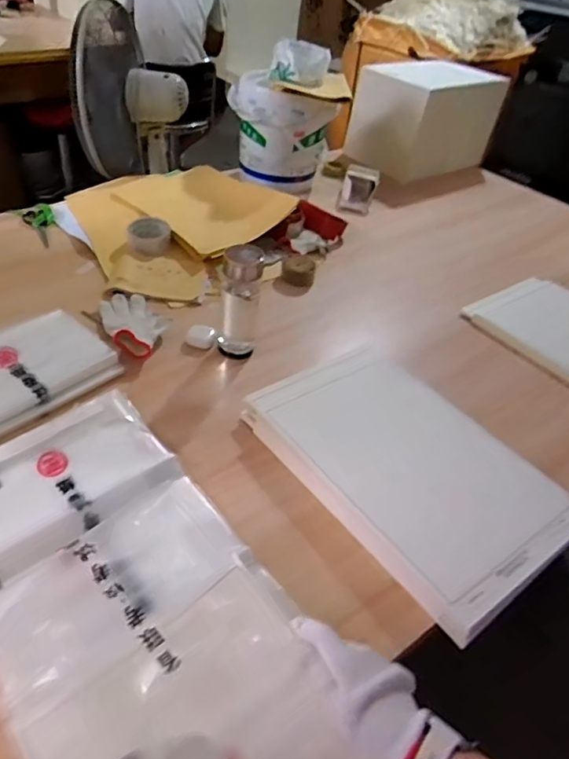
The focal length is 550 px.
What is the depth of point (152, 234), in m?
1.167
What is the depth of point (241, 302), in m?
0.875
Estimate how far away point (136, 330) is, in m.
0.949
